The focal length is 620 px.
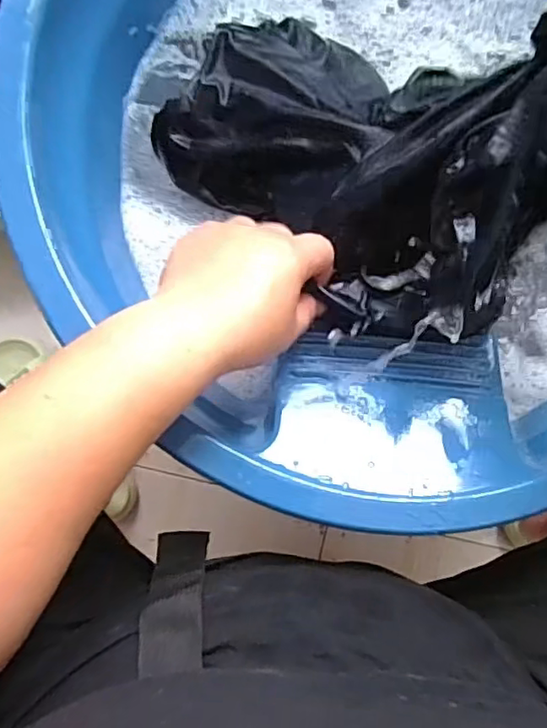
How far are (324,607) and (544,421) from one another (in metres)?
0.213

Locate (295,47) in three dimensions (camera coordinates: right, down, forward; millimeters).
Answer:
(18, -219, 465)

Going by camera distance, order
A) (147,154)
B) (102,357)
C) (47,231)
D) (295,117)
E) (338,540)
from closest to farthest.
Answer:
(102,357) < (47,231) < (295,117) < (147,154) < (338,540)

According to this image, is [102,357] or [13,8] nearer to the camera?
[102,357]

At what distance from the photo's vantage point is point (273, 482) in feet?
1.182

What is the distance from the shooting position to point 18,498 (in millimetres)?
263

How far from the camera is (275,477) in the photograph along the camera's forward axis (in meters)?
0.361

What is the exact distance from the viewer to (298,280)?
35.0 cm

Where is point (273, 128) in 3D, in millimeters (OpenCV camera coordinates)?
(3, -154, 437)

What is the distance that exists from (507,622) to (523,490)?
3.64 inches

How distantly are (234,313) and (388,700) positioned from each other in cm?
19.4

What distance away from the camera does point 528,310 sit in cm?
46.6

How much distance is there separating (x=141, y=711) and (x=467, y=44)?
19.72 inches

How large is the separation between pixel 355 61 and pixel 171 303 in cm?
27.4

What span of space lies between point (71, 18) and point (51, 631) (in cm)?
36.9

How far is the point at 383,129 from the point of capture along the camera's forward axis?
1.304 ft

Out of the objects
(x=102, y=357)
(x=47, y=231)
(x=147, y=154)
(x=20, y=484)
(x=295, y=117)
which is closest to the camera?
(x=20, y=484)

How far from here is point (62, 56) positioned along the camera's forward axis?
43.1cm

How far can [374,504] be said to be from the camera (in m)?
0.359

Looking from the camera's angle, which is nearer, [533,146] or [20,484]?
[20,484]

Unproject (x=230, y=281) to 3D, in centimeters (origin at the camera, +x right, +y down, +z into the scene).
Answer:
(-2.0, -4.1, 33.6)

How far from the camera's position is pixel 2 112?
15.64 inches

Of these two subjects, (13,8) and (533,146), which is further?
(13,8)
